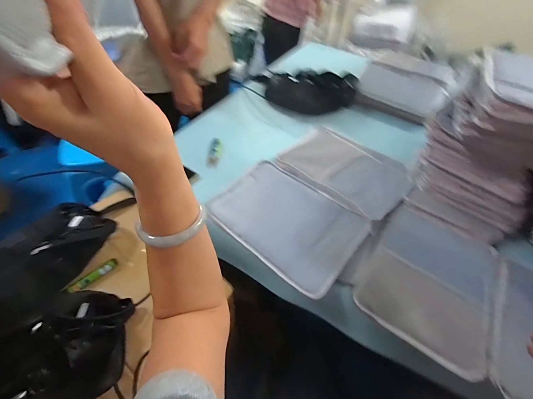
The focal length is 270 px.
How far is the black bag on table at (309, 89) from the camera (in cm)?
103.1
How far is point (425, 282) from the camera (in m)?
0.55
